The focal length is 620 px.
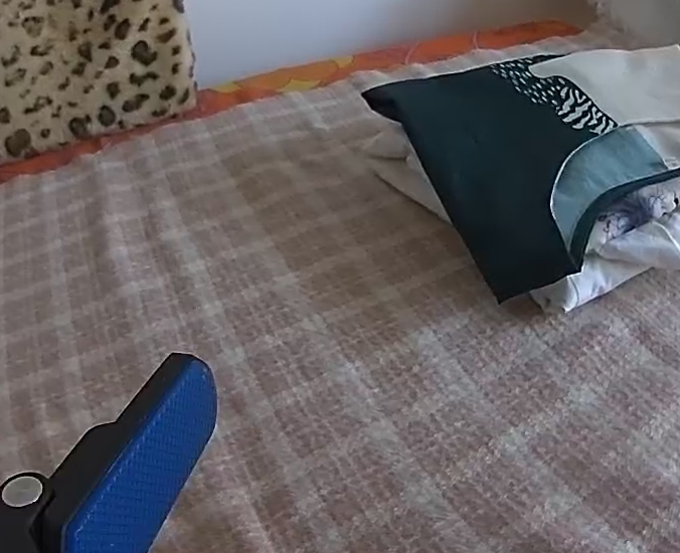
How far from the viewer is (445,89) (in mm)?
405

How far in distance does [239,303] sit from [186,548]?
148 mm

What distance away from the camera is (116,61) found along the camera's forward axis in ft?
1.613

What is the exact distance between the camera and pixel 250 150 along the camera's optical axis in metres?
0.471

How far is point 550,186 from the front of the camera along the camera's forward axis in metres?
0.328

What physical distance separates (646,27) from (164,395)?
738mm

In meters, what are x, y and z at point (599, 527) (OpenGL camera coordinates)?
(0.104, -0.113, -0.236)

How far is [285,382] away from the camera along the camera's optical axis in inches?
12.11

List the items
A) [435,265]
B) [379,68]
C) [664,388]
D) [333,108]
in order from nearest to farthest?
[664,388], [435,265], [333,108], [379,68]

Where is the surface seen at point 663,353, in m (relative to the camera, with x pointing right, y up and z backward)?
(0.170, -0.046, -0.299)

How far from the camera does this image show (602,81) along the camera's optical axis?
1.319 ft

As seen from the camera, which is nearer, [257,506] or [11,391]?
[257,506]

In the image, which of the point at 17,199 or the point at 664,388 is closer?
the point at 664,388

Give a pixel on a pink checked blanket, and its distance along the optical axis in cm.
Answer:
(448, 477), 26.4 cm

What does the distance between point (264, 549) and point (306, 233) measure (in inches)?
8.15

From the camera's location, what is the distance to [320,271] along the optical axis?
36.7 centimetres

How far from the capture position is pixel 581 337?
313 mm

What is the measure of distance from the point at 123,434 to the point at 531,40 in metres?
0.676
